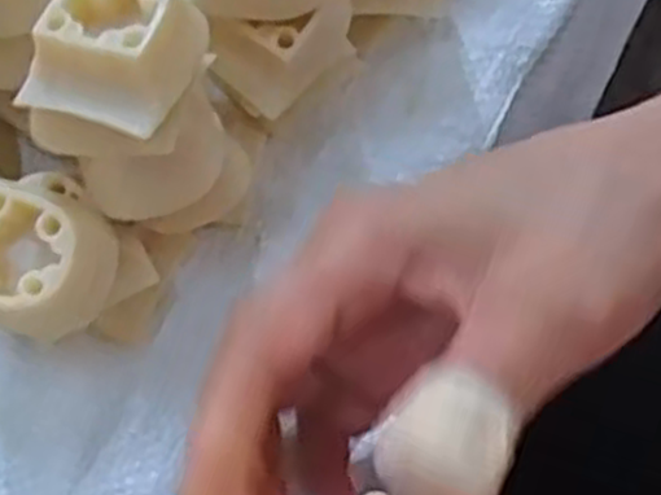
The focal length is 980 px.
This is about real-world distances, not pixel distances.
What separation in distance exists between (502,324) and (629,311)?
28mm

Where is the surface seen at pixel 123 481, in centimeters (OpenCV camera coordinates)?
(-5.7, 6.4, 26.4)

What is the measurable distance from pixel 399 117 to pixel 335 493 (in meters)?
0.125

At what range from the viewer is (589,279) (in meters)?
0.195

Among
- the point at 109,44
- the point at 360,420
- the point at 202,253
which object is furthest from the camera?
the point at 202,253

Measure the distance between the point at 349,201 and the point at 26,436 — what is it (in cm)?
12.6

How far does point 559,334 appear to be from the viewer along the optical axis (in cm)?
18.8

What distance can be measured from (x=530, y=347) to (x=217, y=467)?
6.6cm

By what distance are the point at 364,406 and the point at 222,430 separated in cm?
6.9

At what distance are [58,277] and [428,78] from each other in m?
0.140

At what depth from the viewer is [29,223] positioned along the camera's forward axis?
0.258 meters

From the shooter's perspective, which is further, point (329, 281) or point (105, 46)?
point (105, 46)

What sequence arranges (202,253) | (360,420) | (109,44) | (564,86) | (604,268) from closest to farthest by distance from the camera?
(604,268) → (109,44) → (360,420) → (202,253) → (564,86)

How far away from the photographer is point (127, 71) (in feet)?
0.766

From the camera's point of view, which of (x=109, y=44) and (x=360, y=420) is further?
(x=360, y=420)

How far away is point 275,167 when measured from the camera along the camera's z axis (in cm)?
30.5

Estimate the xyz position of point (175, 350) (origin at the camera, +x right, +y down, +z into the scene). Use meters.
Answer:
(-0.045, 0.030, 0.279)

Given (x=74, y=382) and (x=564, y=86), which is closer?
(x=74, y=382)

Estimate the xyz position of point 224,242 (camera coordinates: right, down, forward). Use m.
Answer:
(-0.032, -0.001, 0.295)

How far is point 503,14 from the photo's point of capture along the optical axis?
331 mm

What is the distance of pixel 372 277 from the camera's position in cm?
19.9

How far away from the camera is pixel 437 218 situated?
20.2 centimetres

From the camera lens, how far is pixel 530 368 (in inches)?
7.24
